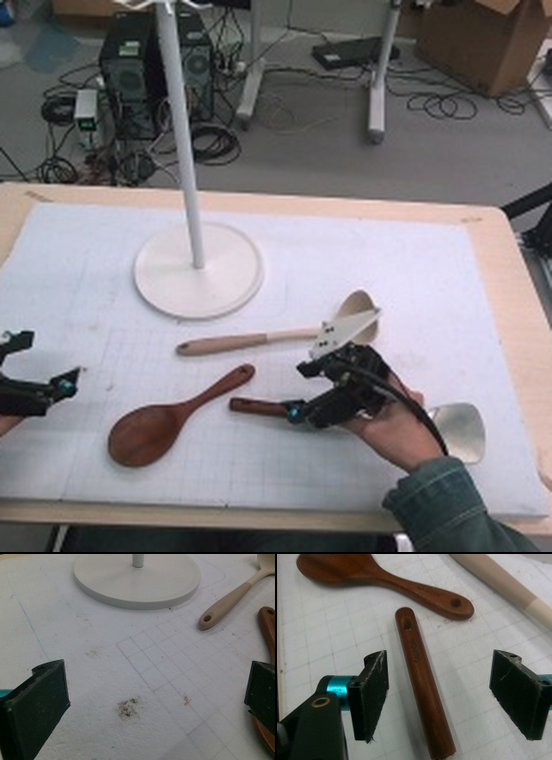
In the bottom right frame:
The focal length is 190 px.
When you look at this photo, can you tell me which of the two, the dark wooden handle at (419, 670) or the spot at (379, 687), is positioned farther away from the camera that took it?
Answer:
the dark wooden handle at (419, 670)
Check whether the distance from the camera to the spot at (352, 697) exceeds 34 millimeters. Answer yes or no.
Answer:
yes
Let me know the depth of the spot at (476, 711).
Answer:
14 centimeters
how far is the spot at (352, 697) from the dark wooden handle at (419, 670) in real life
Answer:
8 centimeters
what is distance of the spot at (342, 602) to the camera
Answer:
20 centimeters
